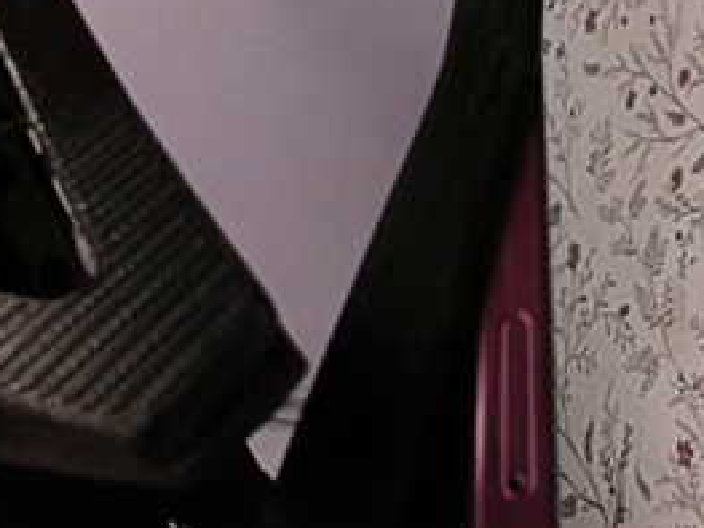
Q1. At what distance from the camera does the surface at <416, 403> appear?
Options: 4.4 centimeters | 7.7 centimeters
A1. 7.7 centimeters

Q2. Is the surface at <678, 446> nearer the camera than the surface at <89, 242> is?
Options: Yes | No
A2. No

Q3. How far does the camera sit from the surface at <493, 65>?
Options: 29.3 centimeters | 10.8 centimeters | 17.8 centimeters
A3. 10.8 centimeters

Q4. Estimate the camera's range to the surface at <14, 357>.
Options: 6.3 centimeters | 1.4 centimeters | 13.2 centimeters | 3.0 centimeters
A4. 6.3 centimeters

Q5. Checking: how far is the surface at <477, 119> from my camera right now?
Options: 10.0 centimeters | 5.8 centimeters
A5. 10.0 centimeters

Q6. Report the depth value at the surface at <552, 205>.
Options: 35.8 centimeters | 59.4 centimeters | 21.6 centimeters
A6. 59.4 centimeters

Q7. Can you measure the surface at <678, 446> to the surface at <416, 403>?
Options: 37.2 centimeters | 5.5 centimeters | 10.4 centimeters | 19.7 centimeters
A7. 37.2 centimeters

